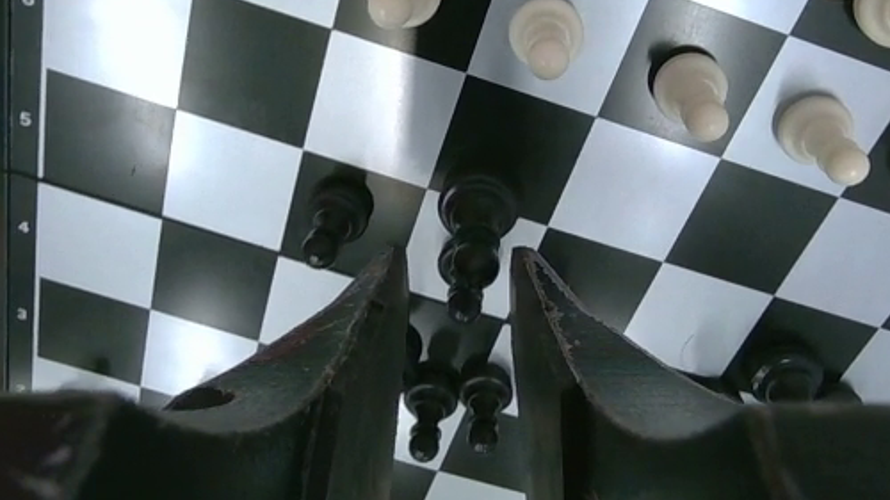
(1) Moving the small cream pawn at pixel (693, 86) away from the photo's centre by pulling: which side is the puller on, left or right? Answer in JSON.
Solution: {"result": "right"}
(2) Is a small leftward camera yaw a good way to centre the board at pixel (178, 104)? Answer in JSON.
Solution: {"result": "yes"}
